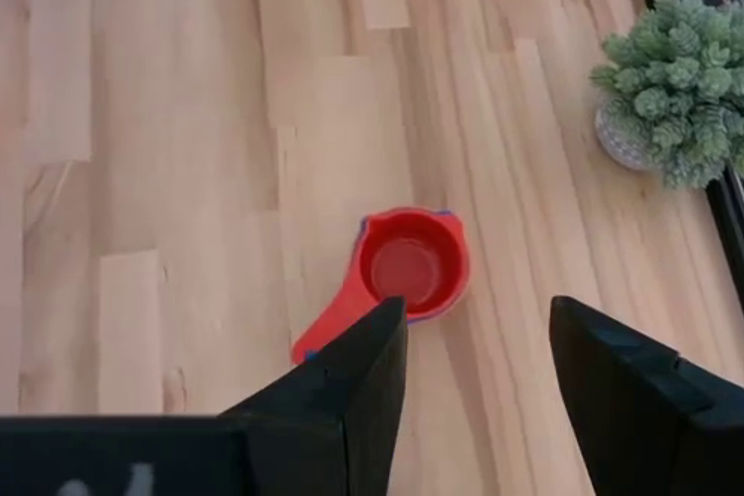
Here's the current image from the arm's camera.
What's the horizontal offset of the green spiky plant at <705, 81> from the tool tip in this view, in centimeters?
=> right: 16.9cm
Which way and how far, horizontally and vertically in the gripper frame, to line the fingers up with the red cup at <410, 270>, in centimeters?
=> left: 3.3cm / down: 10.8cm
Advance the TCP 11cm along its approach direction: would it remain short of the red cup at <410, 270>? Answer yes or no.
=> yes
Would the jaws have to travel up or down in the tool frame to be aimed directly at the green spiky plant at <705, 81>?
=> up
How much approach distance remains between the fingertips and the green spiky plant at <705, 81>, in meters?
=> ~0.241m
